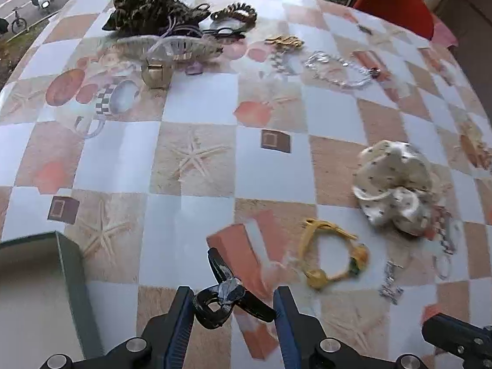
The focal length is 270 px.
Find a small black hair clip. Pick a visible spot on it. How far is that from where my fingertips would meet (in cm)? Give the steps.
Where the fingertips would meet: at (233, 295), depth ≈ 13.1 cm
Small black hair clip: at (229, 293), depth ≈ 11.6 cm
Forward = object depth − fingertip depth = 11.6 − 13.1 = -1.5 cm
Right of the fingertips ≈ -0.2 cm
Down from the fingertips ≈ -0.4 cm
Straight-line distance = √(forward² + right² + down²) = √((-1.5)² + (-0.2)² + (-0.4)²) = 1.6 cm
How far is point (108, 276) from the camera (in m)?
0.168
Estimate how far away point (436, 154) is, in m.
0.246
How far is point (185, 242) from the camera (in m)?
0.182
